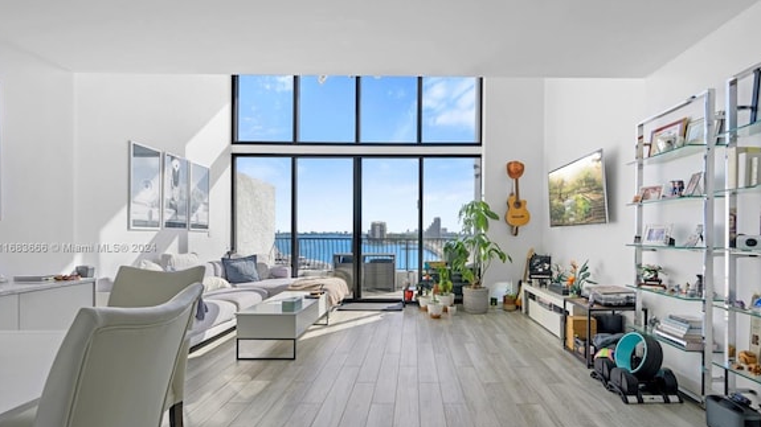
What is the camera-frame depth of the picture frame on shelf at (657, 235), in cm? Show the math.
Edge pixels: (644, 236), (672, 236)
Real size parallel to the image plane ≈ 21.3 cm
Size in pixels = 672 − 644 = 28 px
Focal length ≈ 420 px
Depth = focal length × real size / size in pixels = 420 × 21.3 / 28 = 319.5 cm
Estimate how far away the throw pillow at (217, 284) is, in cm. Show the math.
Edge pixels: (204, 288), (230, 285)
Real size parallel to the image plane ≈ 33.8 cm
Size in pixels = √((230 − 204)² + (288 − 285)²) = 26 px
Depth = focal length × real size / size in pixels = 420 × 33.8 / 26 = 546.0 cm
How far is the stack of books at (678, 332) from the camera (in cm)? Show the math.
Edge pixels: (653, 328), (703, 337)
Real size parallel to the image plane ≈ 35.2 cm
Size in pixels = √((703 − 653)² + (337 − 328)²) = 51 px
Depth = focal length × real size / size in pixels = 420 × 35.2 / 51 = 289.9 cm
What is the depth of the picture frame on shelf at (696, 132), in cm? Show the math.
Edge pixels: (695, 118), (695, 144)
Real size parallel to the image plane ≈ 18.0 cm
Size in pixels = 144 − 118 = 26 px
Depth = focal length × real size / size in pixels = 420 × 18.0 / 26 = 290.8 cm
